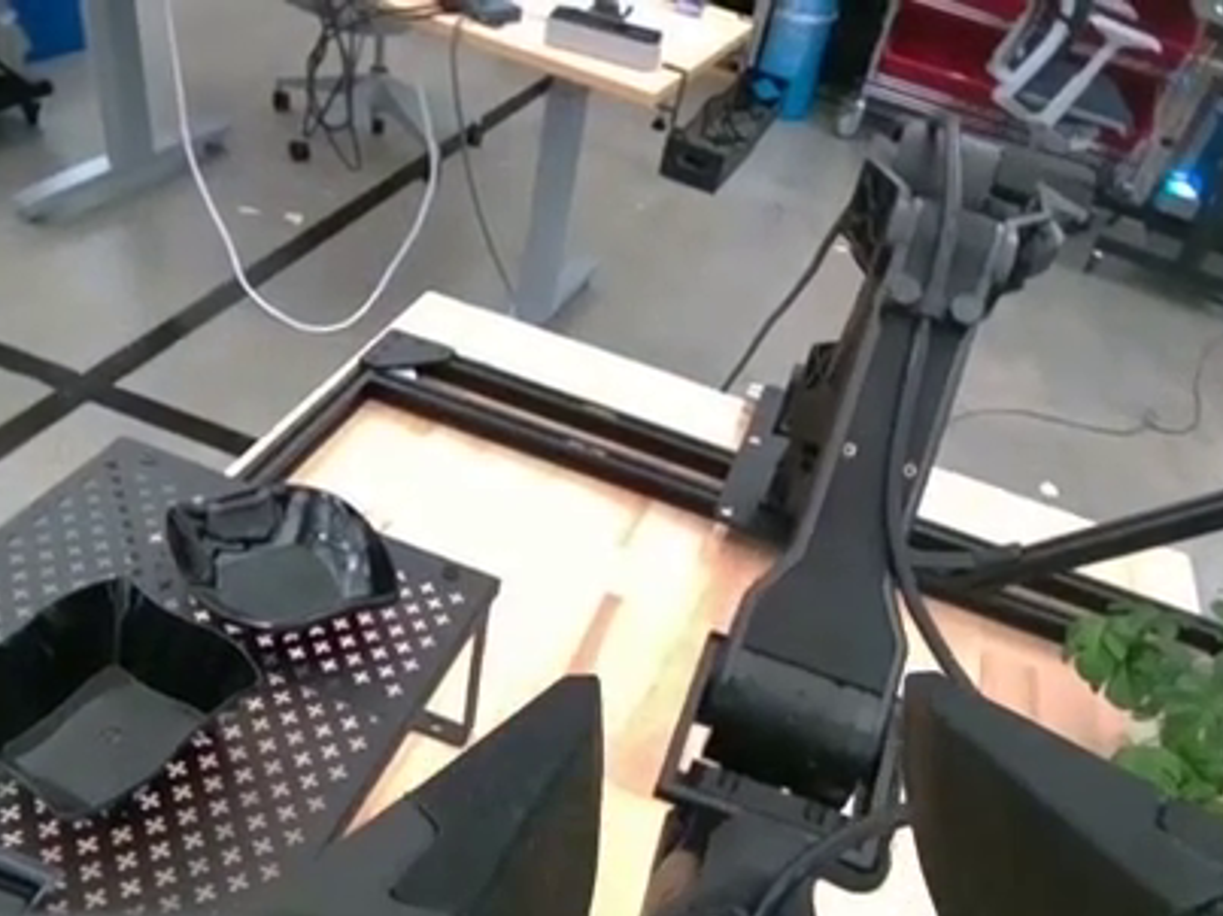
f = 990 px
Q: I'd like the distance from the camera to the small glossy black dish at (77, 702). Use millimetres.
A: About 389 millimetres.
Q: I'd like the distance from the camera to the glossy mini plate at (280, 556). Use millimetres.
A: About 453 millimetres.
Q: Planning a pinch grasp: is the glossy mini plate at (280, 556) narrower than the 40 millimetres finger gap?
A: no
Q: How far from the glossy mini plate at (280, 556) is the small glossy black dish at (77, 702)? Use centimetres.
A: Roughly 10.4 centimetres in a straight line.
